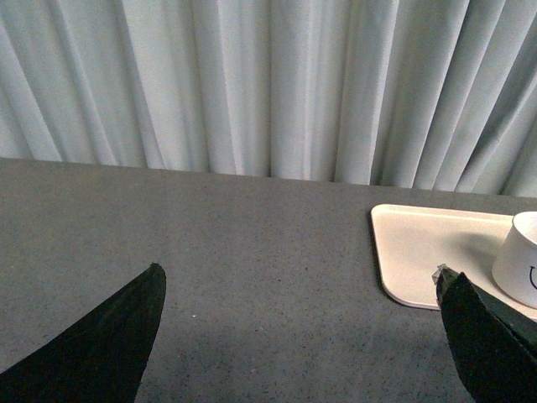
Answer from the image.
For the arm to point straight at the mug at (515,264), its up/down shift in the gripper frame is 0.177m down.
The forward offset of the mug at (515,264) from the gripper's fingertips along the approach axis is 0.217m.
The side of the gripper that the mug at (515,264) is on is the right.
